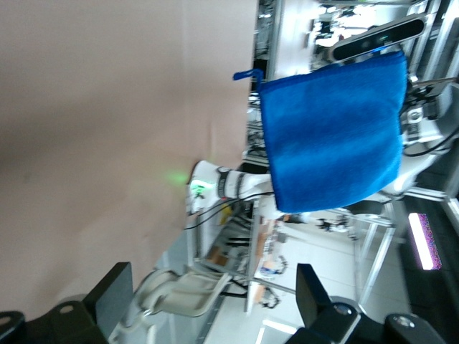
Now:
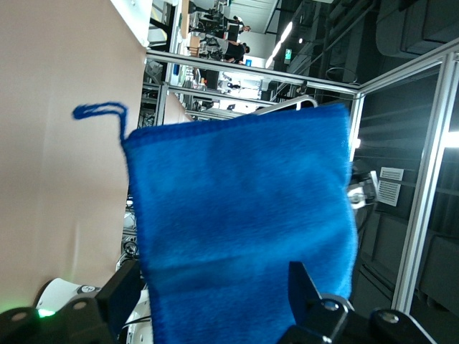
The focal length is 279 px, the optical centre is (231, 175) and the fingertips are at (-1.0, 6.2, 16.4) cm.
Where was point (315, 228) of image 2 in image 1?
[369, 135]
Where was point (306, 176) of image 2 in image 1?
[364, 103]
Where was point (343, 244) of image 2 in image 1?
[389, 146]
